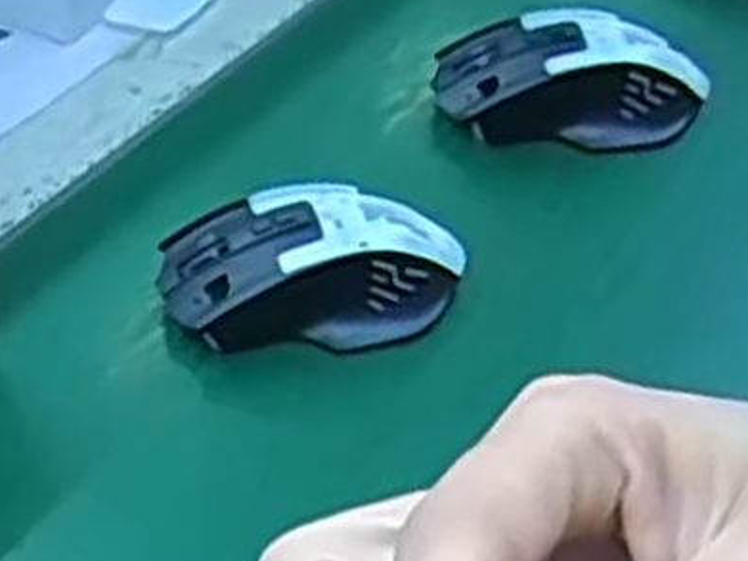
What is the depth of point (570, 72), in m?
0.607
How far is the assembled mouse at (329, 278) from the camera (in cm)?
53.5
